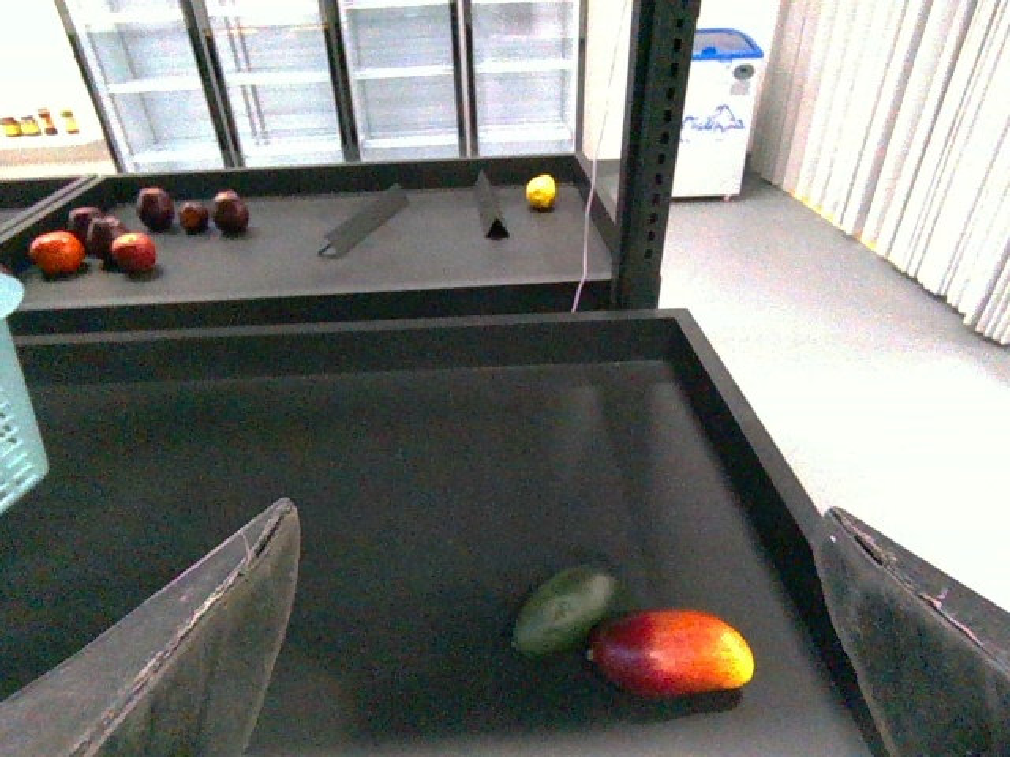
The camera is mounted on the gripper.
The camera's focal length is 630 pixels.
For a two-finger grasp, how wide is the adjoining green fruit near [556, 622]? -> 5.1 centimetres
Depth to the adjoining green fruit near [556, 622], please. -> 49.4 centimetres
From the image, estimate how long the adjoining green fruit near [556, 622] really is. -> 9.0 centimetres
